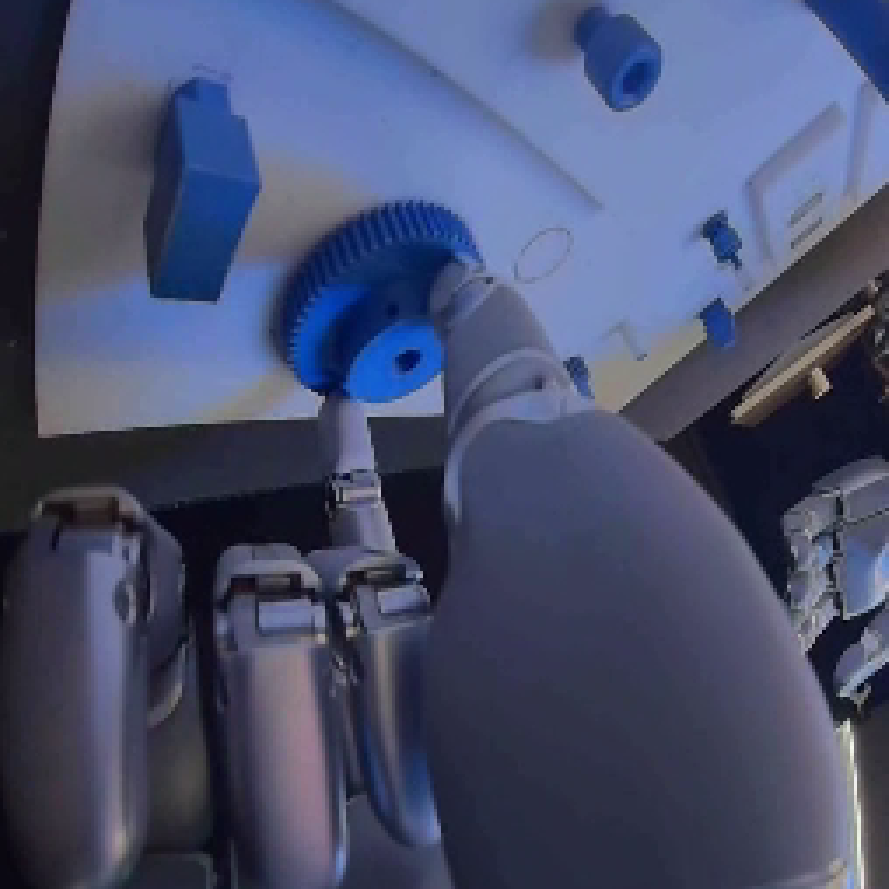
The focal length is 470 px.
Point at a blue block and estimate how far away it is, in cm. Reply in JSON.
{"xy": [204, 187], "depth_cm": 5.5}
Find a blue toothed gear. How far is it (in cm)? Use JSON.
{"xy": [358, 316], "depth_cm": 11.5}
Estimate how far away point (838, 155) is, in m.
0.17
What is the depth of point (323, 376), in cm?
13.1
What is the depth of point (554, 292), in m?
0.18
